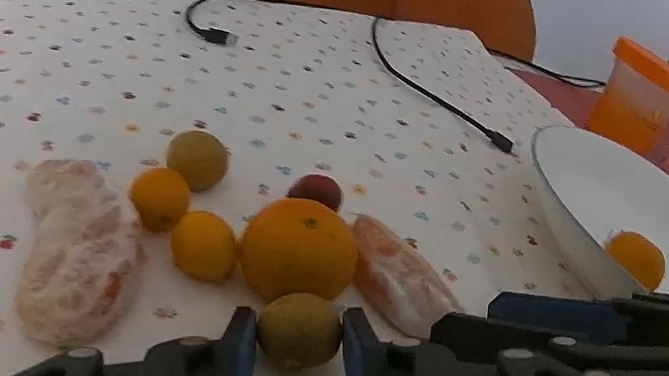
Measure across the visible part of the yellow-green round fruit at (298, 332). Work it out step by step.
Physical size ≈ 2.2 cm
Edges: (294, 292), (303, 370)
Size in the image = √((303 - 294)² + (370 - 292)²) = 79 px
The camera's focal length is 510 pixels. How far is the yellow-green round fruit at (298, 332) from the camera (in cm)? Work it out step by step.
Distance = focal length · physical size / size in the image = 510 · 2.2 / 79 = 14.2 cm
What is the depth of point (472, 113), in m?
0.379
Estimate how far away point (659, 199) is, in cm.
32.0
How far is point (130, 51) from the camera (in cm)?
30.8
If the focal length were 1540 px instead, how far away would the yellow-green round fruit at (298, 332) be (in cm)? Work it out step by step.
Distance = focal length · physical size / size in the image = 1540 · 2.2 / 79 = 42.9 cm
